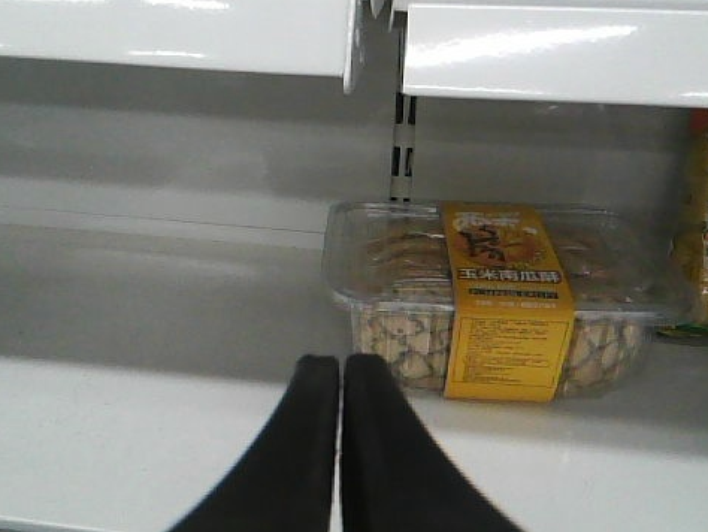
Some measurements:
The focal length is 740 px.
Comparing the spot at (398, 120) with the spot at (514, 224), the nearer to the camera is the spot at (514, 224).
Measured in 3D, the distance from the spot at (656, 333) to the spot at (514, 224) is 6.1 inches.
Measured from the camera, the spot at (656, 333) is 23.4 inches away.
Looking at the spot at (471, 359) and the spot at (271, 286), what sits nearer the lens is the spot at (471, 359).
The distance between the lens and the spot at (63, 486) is 17.5 inches.
